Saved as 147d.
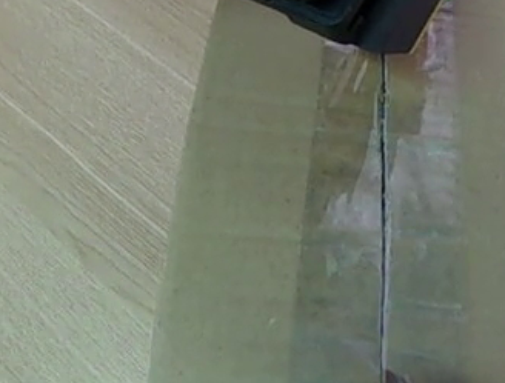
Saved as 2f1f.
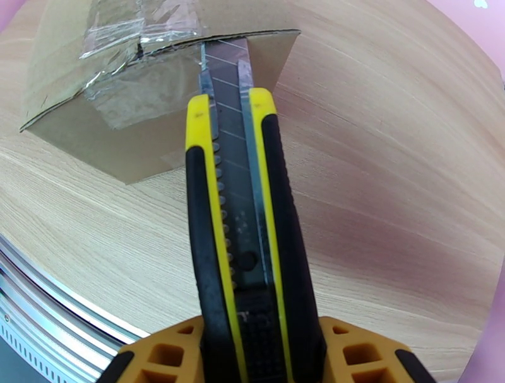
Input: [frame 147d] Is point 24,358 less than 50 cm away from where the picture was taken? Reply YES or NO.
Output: YES.
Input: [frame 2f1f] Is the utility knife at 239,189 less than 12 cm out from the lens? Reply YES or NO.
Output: YES.
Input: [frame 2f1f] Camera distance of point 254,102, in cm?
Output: Roughly 8 cm.
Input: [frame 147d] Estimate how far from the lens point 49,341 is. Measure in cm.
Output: Somewhere near 35 cm.
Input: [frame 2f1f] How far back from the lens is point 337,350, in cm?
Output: It's roughly 6 cm from the lens.
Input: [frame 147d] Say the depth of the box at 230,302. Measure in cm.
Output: Close to 18 cm.
